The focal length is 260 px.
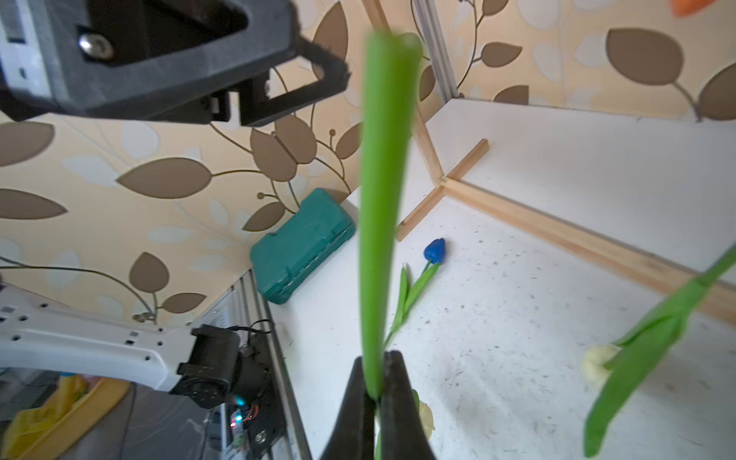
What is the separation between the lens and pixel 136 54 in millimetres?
91

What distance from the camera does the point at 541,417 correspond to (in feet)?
0.876

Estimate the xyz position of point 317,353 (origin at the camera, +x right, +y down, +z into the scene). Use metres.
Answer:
(-0.098, 0.209, 0.449)

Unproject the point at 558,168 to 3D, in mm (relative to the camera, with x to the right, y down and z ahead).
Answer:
(309, -89, 432)

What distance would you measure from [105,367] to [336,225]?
1.266 feet

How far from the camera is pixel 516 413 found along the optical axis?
27.8 centimetres

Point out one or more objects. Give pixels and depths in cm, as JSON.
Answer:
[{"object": "blue flower", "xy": [435, 250], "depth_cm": 42.0}]

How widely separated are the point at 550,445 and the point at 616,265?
0.644 ft

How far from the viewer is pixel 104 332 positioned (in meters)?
0.321

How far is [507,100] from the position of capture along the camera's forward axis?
61.9 centimetres

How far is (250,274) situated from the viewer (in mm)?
696

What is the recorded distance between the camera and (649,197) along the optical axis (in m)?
0.339

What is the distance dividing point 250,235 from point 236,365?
0.345 meters

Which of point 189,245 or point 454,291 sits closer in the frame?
point 454,291

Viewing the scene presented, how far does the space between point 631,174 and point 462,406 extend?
0.380m

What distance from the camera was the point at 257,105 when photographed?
6.47 inches

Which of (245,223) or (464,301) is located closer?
(464,301)

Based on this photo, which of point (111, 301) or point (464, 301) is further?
point (111, 301)
